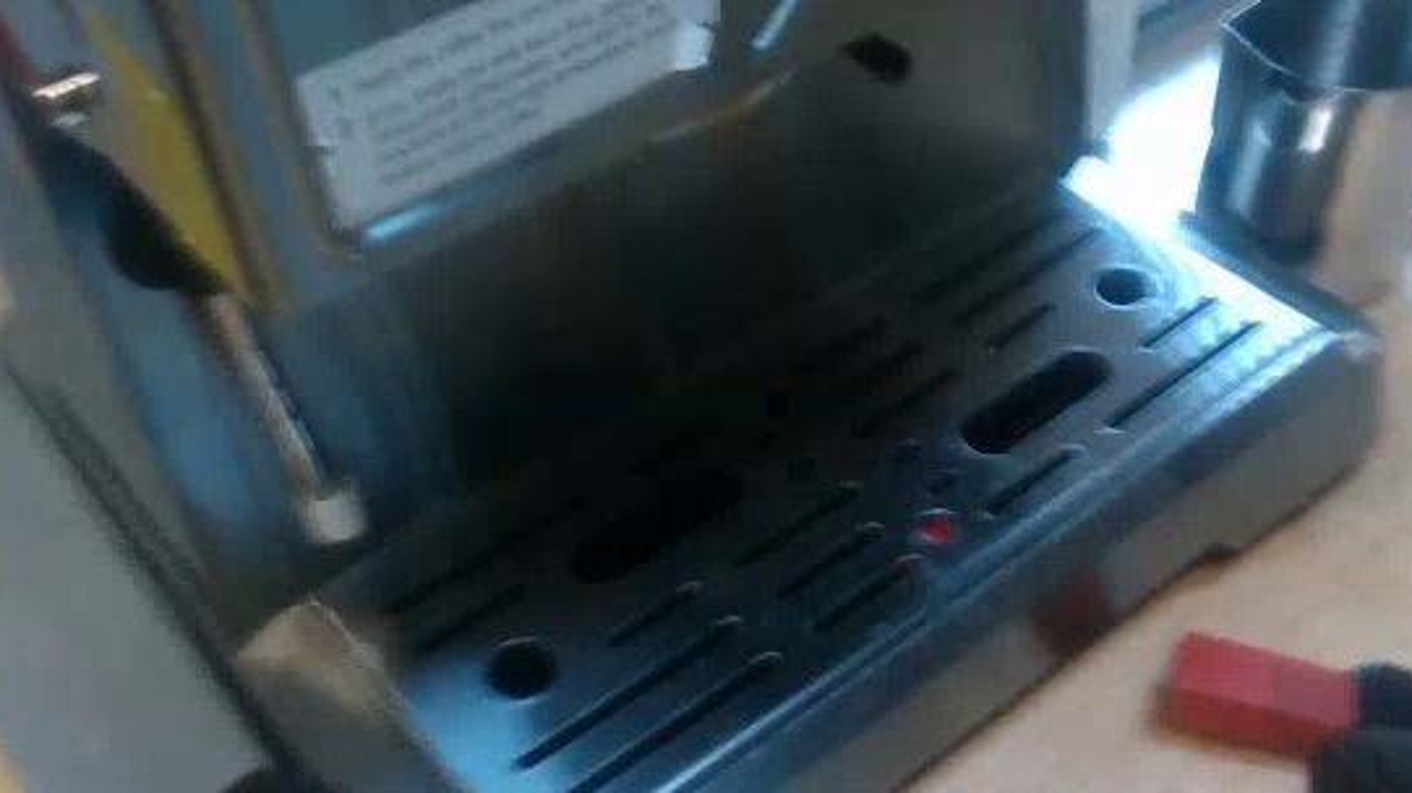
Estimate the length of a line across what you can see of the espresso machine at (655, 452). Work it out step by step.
Actual span ≈ 39.2 cm
Edge pixels: (63, 452), (1361, 452)
Span in the image = 1361 - 63 = 1298 px
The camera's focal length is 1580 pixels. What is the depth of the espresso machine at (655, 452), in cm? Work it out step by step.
Distance = focal length · actual span / span in the image = 1580 · 39.2 / 1298 = 47.7 cm
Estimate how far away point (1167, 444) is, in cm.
44.5
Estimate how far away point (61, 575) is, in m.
0.44
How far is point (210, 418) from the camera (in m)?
0.38
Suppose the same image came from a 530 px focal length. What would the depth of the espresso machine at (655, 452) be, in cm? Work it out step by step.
Distance = focal length · actual span / span in the image = 530 · 39.2 / 1298 = 16.0 cm
